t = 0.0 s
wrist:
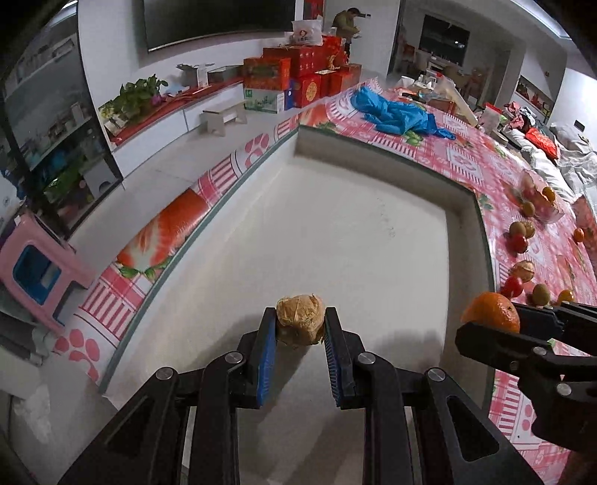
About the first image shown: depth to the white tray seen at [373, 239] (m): 0.18
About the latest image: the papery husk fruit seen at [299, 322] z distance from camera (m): 0.11
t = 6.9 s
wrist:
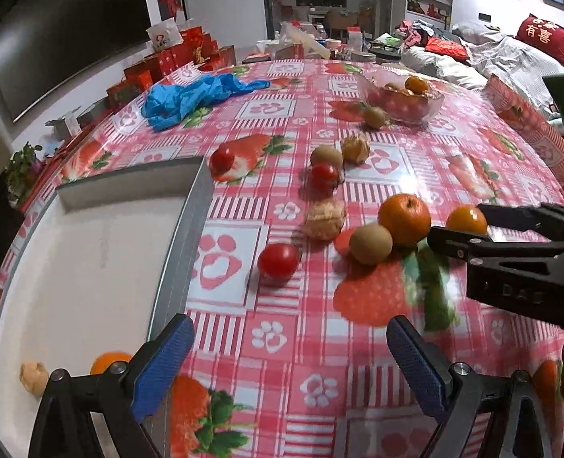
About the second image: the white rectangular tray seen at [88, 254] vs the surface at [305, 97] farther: surface at [305, 97]
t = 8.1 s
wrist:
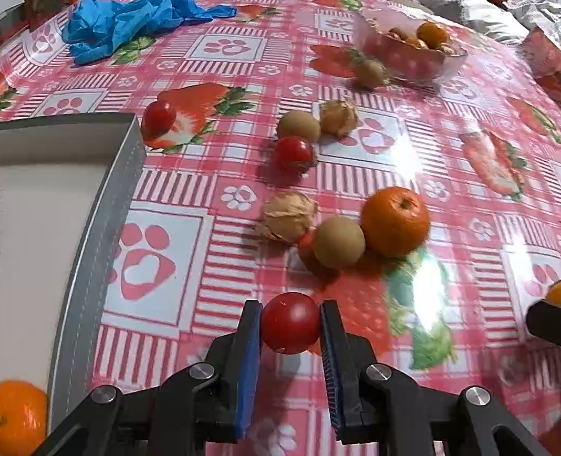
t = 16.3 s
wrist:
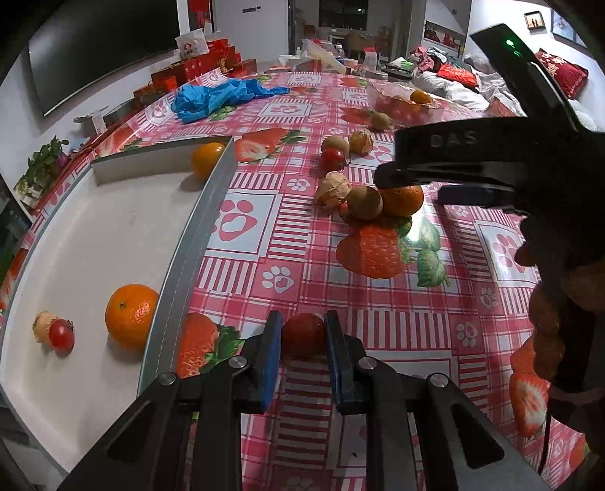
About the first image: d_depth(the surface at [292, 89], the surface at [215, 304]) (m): 1.43
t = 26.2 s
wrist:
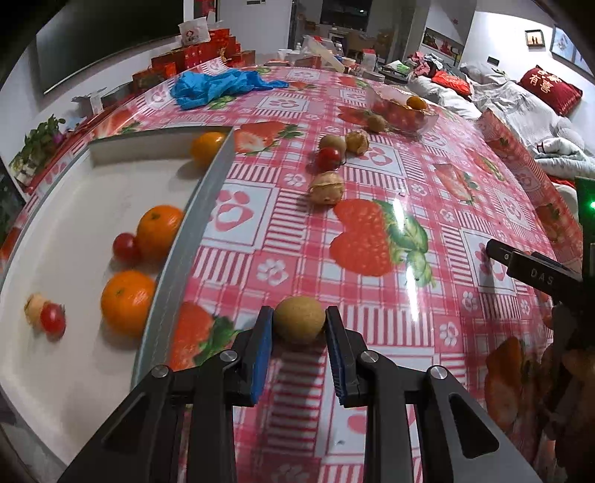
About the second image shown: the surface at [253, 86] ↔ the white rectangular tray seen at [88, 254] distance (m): 0.37
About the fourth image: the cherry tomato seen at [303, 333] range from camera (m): 0.11
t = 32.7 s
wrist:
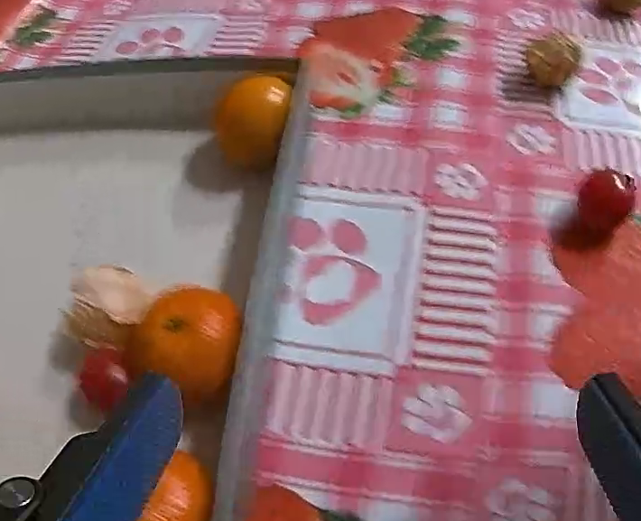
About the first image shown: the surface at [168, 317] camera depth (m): 0.12
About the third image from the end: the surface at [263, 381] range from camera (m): 0.07
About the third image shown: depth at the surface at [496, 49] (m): 0.44
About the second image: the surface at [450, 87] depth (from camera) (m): 0.42
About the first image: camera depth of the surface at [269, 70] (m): 1.32
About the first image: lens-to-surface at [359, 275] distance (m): 0.16
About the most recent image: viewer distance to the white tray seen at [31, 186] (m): 0.24
